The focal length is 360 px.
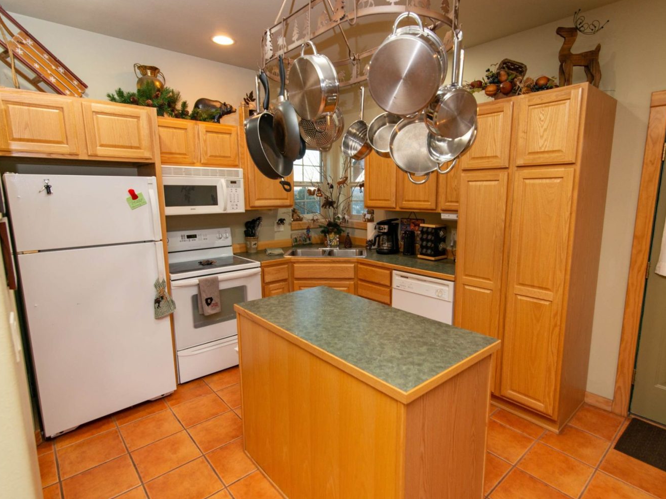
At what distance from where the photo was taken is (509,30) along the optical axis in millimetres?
2646

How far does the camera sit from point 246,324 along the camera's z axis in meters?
1.98

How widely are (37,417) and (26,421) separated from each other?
177 cm

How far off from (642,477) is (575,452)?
1.05ft

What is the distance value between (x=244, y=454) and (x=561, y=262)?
2.25 m

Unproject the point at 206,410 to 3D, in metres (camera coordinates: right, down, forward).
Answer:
(-0.92, 1.18, 2.69)

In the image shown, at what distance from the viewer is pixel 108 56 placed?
2.99 meters

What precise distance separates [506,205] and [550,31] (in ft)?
4.36

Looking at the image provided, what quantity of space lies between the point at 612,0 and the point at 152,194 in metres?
3.26

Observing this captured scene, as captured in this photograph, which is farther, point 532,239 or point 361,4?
point 532,239

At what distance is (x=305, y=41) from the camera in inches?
52.3

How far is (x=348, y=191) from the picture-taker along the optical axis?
4401 mm

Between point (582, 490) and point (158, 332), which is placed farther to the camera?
point (158, 332)

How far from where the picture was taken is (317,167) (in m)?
4.46

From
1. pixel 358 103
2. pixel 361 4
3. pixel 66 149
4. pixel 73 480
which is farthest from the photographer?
pixel 358 103

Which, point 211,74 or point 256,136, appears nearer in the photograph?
point 256,136

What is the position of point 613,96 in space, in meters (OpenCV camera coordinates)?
(1.86, -1.02, 2.30)

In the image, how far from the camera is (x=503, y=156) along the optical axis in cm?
234

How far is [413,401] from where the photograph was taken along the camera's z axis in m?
1.16

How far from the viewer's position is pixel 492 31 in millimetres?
2669

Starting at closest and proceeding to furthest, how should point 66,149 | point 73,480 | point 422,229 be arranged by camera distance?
point 73,480, point 66,149, point 422,229

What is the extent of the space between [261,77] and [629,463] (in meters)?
2.84

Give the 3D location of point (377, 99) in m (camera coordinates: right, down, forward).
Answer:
(0.15, -0.49, 1.19)
